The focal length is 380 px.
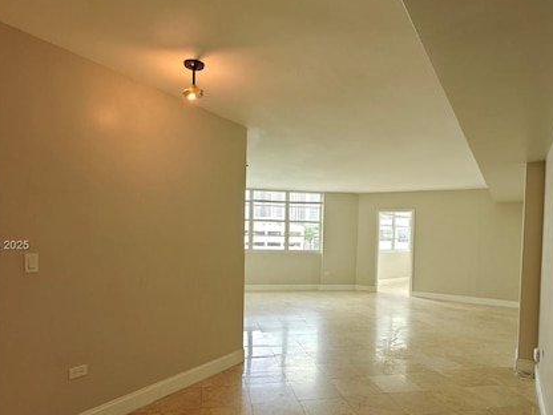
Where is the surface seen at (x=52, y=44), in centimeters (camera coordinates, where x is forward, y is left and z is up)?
(252, 138, 99)

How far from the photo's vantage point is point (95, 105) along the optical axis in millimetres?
2759

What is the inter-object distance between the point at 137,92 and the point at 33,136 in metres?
0.88

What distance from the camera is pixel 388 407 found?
116 inches

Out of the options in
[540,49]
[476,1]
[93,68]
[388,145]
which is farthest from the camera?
[388,145]

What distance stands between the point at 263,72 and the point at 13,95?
152 centimetres

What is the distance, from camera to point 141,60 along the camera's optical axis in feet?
8.73

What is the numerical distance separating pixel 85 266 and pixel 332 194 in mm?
7645

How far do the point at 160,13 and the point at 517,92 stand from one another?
6.62ft

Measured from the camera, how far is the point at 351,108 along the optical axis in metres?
3.44

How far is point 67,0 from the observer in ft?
6.65

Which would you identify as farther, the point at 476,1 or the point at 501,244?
the point at 501,244

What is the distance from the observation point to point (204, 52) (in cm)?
249

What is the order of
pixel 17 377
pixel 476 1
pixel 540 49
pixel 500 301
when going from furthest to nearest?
pixel 500 301 > pixel 17 377 > pixel 540 49 > pixel 476 1

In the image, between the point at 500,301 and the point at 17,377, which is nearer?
the point at 17,377

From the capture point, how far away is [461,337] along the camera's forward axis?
5284mm

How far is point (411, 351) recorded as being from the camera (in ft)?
14.9

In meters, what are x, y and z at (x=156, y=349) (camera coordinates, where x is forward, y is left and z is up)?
(3.11, 1.00, -1.19)

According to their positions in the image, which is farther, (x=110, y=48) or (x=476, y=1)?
(x=110, y=48)

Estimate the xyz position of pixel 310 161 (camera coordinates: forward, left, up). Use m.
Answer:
(5.85, -0.52, 0.66)

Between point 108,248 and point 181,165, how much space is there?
0.99 metres

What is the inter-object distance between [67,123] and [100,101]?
301 mm

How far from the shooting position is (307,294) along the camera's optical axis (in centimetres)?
893
